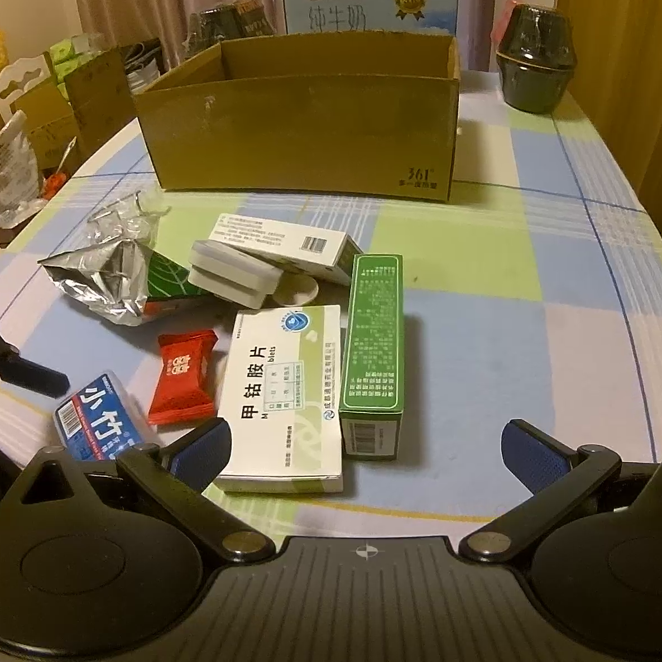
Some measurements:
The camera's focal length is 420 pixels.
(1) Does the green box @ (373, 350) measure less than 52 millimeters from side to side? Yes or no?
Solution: Yes
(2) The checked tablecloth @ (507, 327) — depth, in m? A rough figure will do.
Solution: 0.29 meters
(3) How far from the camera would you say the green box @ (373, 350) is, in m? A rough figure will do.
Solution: 0.21 meters
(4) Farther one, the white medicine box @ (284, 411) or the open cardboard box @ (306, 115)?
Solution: The open cardboard box
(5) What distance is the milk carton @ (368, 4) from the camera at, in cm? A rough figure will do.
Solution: 50 centimeters
